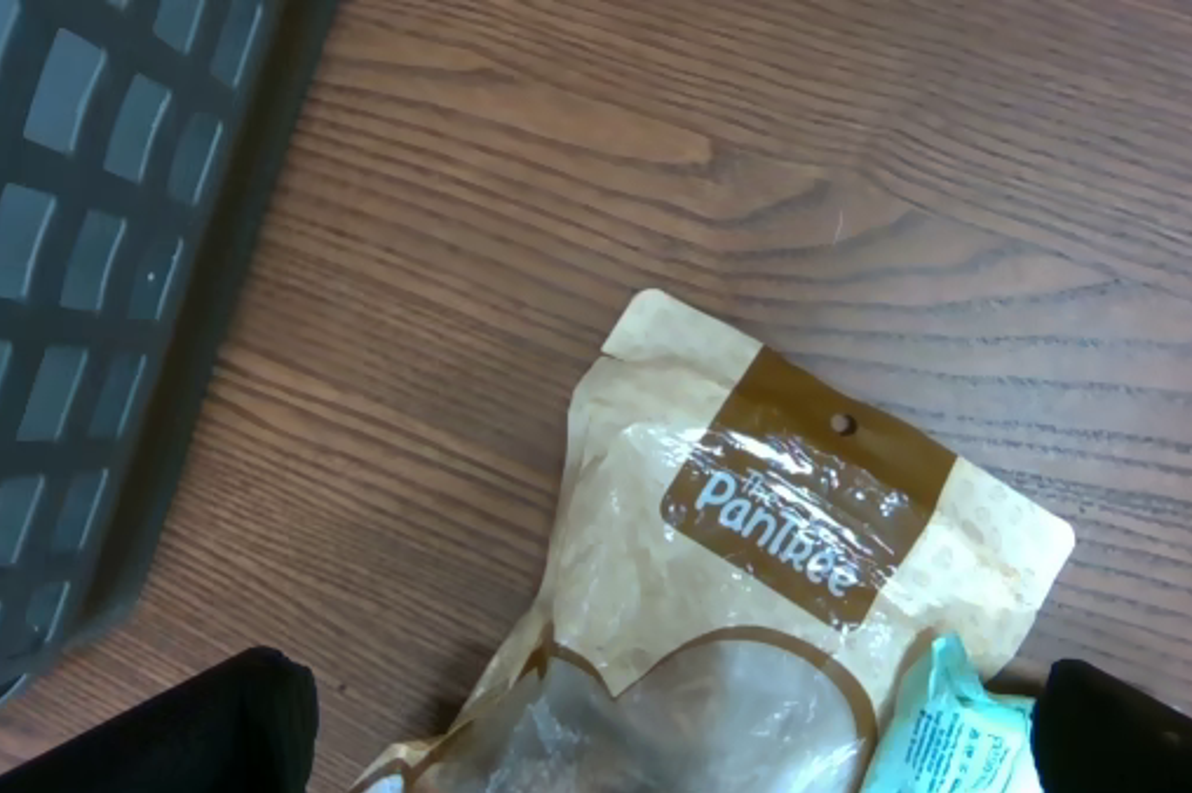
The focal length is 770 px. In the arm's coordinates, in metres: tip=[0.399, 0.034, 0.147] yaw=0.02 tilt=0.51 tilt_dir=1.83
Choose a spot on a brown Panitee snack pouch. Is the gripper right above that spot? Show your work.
Brown Panitee snack pouch: at (787, 540)
Where the gripper would land: (719, 558)
Offset right in the image ≈ 0.019 m
Offset up in the image ≈ 0.006 m
Image right, in the arm's axes = (cos(yaw), sin(yaw)) = (cos(0.02), sin(0.02)) = (1.000, 0.020)
Image up, in the arm's axes = (-sin(yaw), cos(yaw)) = (-0.020, 1.000)
Move = offset right * image right + offset up * image up = 0.019 * (1.000, 0.020) + 0.006 * (-0.020, 1.000) = (0.019, 0.006) m
New position = tip + move = (0.399, 0.034) + (0.019, 0.006) = (0.418, 0.040) m
Length of the move = sqrt(0.019^2 + 0.006^2) = 0.01992 m
Lined up (within 0.02 m)? 0.01992 < 0.02, so yes
